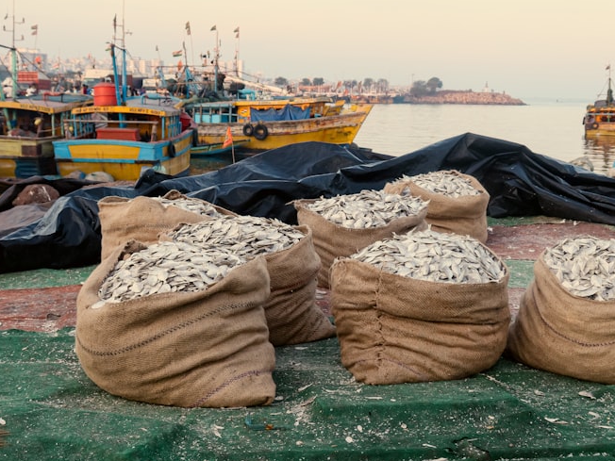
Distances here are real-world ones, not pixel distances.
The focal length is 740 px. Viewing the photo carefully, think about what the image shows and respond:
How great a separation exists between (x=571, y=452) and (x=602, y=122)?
1601 inches

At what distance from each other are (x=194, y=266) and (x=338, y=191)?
12.0 feet

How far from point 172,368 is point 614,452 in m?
1.65

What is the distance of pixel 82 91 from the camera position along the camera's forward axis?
39.5 m

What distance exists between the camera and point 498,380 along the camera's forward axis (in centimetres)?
311

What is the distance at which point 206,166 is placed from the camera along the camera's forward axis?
19978 millimetres

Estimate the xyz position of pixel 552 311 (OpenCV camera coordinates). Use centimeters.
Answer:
(105, 35, 311)

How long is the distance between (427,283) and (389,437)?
0.67m

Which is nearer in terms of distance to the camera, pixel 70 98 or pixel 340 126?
pixel 340 126

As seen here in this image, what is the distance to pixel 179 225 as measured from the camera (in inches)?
161

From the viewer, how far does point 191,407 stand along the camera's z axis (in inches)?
114

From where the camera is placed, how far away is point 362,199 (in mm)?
4905

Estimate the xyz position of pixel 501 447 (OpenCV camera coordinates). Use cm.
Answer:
(68, 76, 255)

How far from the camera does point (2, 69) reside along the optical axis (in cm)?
6589

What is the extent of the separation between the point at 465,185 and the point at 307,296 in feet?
8.85

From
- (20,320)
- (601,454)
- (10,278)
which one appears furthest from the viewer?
(10,278)

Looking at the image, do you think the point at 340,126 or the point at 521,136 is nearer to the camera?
the point at 340,126

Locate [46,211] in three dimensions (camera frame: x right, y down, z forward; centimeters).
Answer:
(-235, -17, 698)

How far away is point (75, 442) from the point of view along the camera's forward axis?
255 cm

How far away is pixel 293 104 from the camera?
22.4 m

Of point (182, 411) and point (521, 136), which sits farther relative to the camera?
point (521, 136)

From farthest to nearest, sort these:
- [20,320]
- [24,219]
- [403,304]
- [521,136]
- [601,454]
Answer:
1. [521,136]
2. [24,219]
3. [20,320]
4. [403,304]
5. [601,454]

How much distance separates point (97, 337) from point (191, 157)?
56.8 ft
